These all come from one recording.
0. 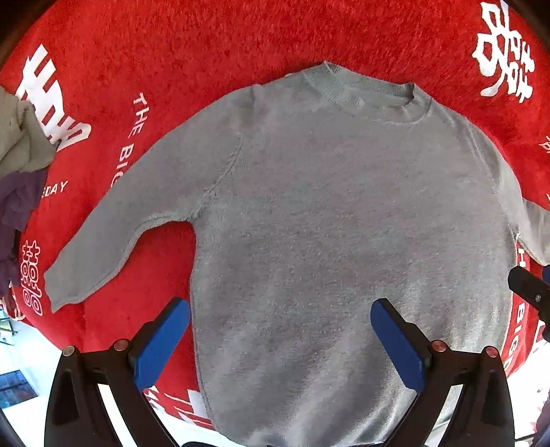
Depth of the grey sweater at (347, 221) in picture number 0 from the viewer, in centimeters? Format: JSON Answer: {"result_cm": 19.7}
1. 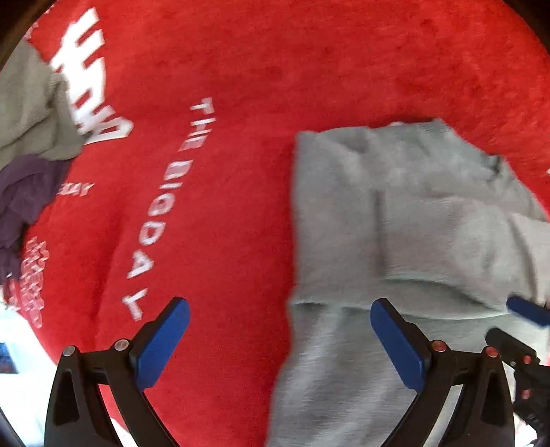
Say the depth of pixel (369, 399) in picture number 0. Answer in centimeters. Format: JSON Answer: {"result_cm": 15.0}
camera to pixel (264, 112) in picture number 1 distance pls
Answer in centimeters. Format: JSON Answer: {"result_cm": 25.9}
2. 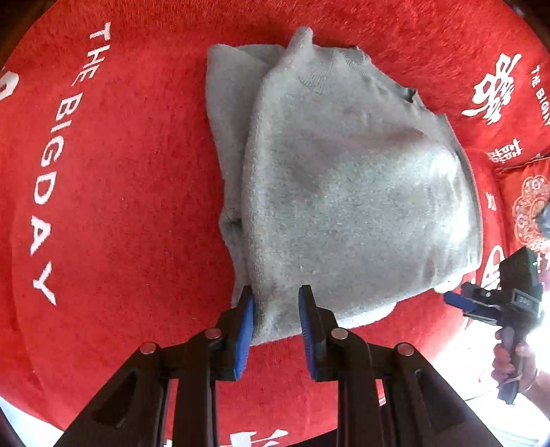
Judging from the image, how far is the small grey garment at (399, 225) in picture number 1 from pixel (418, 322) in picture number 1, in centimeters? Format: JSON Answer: {"result_cm": 8.4}
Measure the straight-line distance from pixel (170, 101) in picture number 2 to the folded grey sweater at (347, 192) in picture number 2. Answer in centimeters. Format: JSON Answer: {"result_cm": 17.5}
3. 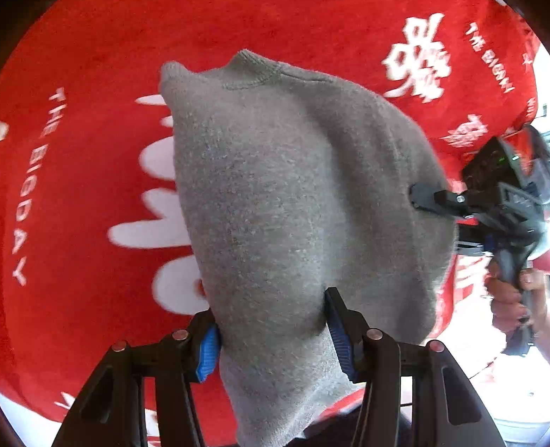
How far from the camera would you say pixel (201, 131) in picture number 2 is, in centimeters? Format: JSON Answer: {"result_cm": 16.6}
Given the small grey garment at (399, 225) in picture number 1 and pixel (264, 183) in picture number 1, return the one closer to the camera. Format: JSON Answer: {"result": "small grey garment at (399, 225) in picture number 1"}
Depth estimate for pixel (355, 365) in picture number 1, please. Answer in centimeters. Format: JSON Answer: {"result_cm": 12.9}
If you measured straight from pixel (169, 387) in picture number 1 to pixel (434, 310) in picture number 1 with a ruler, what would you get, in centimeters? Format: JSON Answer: {"result_cm": 26.3}
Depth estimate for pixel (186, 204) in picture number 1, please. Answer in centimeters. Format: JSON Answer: {"result_cm": 22.8}
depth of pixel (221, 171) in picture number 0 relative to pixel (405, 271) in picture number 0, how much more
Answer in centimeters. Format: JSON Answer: {"result_cm": 3.9}
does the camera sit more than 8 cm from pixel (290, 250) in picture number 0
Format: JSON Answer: {"result": true}
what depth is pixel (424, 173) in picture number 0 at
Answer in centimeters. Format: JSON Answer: {"result_cm": 20.1}
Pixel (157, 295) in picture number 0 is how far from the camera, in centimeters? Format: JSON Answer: {"result_cm": 22.2}
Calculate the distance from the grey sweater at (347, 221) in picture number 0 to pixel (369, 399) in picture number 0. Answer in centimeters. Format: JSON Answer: {"result_cm": 18.7}
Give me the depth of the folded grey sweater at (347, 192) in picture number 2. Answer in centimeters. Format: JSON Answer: {"result_cm": 16.8}
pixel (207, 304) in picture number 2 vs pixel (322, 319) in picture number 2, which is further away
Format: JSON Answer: {"result": "pixel (207, 304) in picture number 2"}
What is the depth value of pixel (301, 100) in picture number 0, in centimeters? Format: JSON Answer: {"result_cm": 24.4}
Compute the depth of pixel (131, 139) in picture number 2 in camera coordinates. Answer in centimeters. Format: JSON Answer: {"result_cm": 14.3}
